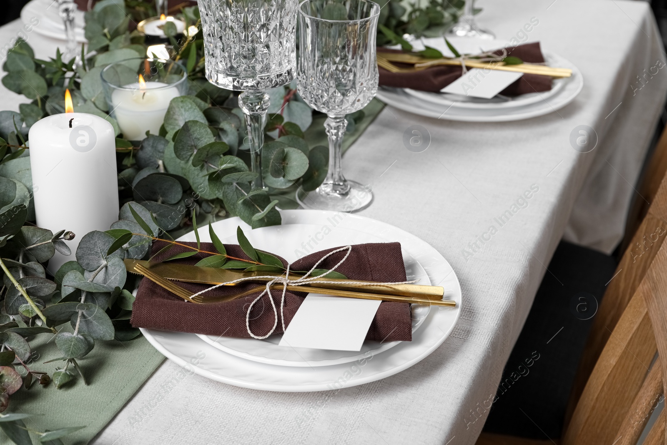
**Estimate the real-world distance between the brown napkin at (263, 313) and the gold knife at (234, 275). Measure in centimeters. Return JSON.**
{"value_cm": 5.1}

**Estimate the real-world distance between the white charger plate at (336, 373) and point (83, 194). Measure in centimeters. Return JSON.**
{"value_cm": 24.8}

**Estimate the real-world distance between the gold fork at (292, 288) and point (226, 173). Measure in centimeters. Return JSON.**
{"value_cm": 15.9}

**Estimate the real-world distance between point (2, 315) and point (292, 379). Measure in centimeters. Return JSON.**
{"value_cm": 22.8}

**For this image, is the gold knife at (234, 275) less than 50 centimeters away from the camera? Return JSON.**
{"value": false}

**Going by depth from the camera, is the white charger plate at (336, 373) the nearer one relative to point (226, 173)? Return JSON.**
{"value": true}

